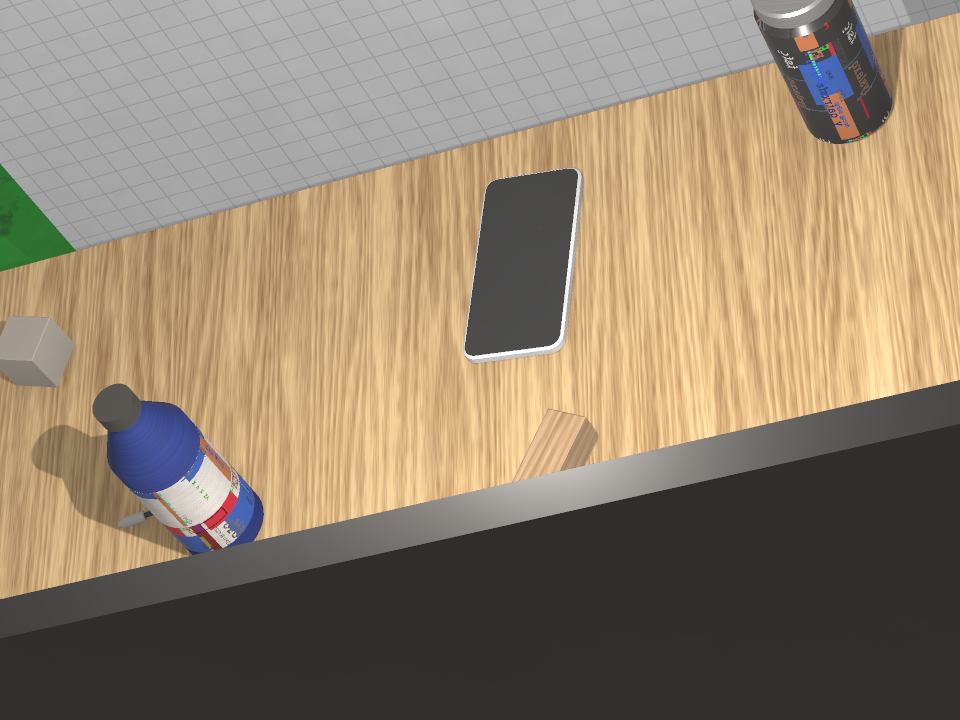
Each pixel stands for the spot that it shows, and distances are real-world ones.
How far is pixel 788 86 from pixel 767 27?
67 mm

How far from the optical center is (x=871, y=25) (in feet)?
7.893

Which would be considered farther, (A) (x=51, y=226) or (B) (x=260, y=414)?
(A) (x=51, y=226)

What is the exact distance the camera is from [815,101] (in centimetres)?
187.5

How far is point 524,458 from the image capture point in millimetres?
1840

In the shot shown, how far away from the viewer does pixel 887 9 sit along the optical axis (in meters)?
2.389

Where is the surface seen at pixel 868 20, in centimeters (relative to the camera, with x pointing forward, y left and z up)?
(240.1, -34.0, 29.7)

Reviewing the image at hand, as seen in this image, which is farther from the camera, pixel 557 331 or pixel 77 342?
pixel 77 342

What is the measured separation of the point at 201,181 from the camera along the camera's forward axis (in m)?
2.574

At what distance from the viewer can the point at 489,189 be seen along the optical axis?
2012 millimetres

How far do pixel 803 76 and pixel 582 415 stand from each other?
0.275m

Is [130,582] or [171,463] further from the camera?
[171,463]

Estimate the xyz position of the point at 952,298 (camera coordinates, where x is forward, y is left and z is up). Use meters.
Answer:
(1.811, -0.312, 0.041)

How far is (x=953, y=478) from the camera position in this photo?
1.085m

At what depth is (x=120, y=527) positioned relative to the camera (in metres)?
1.978

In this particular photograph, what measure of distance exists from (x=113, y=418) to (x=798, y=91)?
1.689 feet

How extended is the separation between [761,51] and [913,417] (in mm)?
1403
